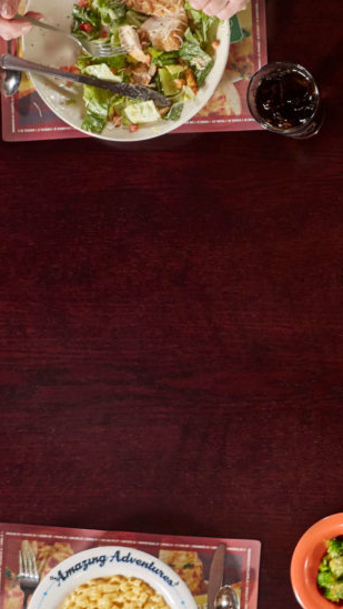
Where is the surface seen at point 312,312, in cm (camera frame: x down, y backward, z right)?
(2, -160, 25)

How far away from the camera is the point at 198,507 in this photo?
5.19ft

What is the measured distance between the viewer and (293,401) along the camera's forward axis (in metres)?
1.59

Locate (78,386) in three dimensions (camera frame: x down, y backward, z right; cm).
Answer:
(15, -160, -17)

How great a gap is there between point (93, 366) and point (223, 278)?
0.28 metres

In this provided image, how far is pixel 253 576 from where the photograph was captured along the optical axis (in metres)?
1.56

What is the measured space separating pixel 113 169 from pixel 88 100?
13 cm

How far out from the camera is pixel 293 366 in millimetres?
1593

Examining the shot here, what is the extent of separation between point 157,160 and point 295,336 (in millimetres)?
401

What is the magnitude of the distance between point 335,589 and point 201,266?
0.61 meters

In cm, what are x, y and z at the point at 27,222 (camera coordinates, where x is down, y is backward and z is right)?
(-15, -162, -26)

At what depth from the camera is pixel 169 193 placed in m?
1.62

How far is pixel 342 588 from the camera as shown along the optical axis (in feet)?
5.05

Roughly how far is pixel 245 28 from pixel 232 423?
71 centimetres

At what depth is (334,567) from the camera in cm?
154

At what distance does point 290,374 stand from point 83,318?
0.38 m

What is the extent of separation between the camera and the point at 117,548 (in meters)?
1.52

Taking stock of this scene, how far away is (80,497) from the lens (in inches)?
62.3
